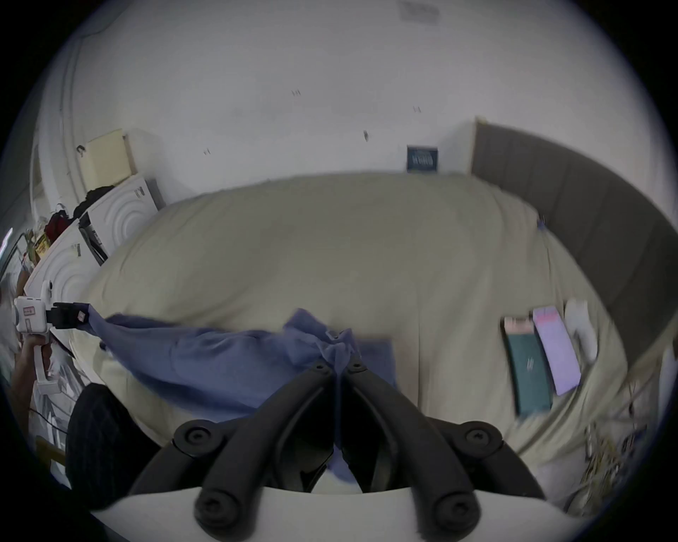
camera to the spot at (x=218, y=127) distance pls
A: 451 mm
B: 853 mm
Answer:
B
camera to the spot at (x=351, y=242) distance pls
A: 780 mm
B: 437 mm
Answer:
B
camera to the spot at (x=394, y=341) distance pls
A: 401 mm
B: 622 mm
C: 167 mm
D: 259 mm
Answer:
D
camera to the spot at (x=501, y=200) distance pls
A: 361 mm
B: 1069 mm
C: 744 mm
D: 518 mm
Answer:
D
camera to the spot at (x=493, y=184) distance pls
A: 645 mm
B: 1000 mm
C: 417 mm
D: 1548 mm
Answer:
A
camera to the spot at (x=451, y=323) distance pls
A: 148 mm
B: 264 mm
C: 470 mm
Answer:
B
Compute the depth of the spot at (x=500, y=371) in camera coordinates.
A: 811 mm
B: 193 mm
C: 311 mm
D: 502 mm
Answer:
B
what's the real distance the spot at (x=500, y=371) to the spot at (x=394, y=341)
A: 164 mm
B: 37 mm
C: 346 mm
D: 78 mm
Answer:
A
